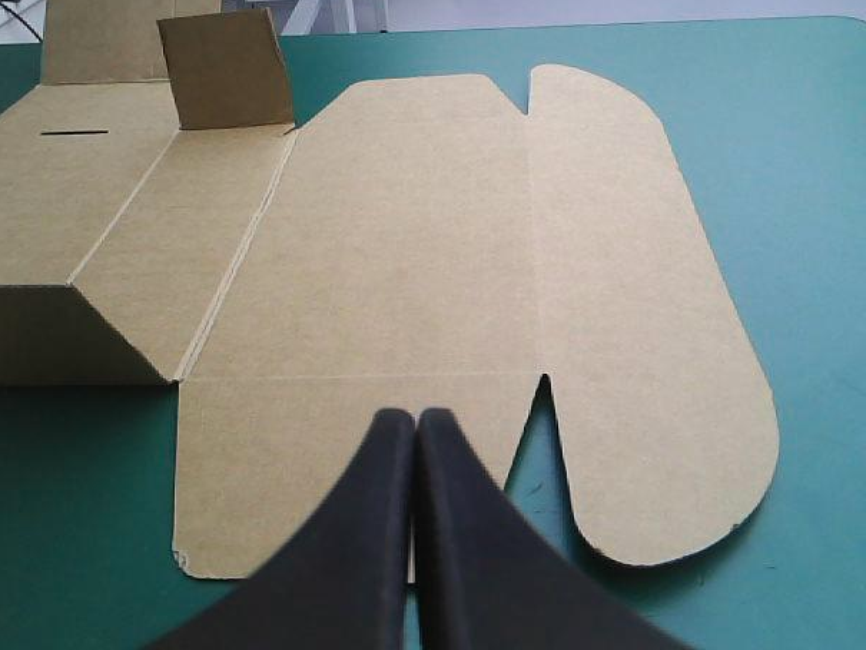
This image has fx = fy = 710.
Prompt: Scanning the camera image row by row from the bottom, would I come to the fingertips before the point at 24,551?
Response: No

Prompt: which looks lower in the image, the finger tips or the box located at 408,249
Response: The finger tips

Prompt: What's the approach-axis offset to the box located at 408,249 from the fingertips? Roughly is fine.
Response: 0.31 metres

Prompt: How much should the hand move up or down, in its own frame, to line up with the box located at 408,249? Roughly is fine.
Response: 0.07 metres down

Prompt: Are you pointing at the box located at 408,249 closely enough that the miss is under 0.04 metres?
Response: No

